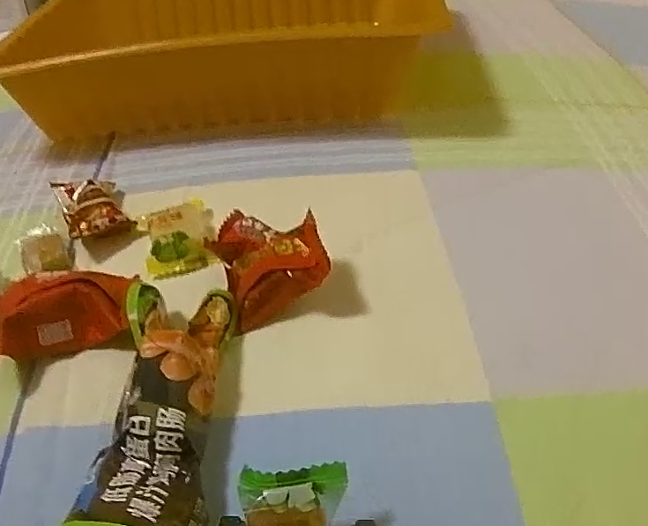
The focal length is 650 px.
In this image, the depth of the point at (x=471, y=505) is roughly 18 centimeters.
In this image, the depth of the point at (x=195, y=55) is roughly 33 centimeters.
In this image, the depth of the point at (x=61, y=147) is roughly 38 centimeters.
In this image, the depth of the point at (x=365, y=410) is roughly 21 centimeters.
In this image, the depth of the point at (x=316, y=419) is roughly 21 centimeters.
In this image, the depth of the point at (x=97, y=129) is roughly 38 centimeters.
